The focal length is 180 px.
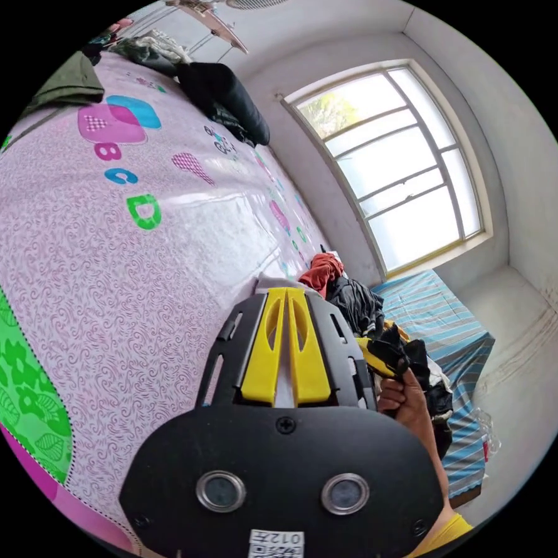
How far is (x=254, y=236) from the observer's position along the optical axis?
0.461 metres

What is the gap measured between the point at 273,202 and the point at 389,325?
0.966m

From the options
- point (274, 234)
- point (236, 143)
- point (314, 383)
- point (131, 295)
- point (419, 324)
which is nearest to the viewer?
point (314, 383)

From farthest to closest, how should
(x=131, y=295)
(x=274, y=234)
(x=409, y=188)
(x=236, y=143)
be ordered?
(x=409, y=188) > (x=236, y=143) > (x=274, y=234) > (x=131, y=295)

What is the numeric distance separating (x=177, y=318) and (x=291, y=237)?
2.233 ft

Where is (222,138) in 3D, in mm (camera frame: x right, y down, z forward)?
(-242, -610, 607)

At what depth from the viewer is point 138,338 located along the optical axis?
0.445 ft

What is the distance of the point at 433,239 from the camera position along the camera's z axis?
6.399 ft

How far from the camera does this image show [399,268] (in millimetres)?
2272

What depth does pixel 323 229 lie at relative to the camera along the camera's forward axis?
2.246 m

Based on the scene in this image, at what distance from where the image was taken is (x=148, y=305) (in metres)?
0.160

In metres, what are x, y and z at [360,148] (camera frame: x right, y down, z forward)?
(1.058, -1.724, 1.810)

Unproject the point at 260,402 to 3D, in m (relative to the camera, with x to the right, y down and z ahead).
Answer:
(-0.007, 0.048, 0.058)

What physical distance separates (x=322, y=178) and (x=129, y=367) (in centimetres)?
245.8

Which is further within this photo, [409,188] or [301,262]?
[409,188]

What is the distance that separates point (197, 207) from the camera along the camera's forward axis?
0.300 meters

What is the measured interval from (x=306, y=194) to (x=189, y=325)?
91.71 inches

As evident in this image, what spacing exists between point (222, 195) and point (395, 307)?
2060mm

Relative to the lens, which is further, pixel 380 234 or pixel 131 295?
pixel 380 234

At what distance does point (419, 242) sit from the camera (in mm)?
2054

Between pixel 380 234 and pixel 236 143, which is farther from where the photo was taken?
pixel 380 234

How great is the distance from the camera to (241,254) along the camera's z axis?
0.368 m

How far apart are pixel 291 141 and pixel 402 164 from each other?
4.901 ft
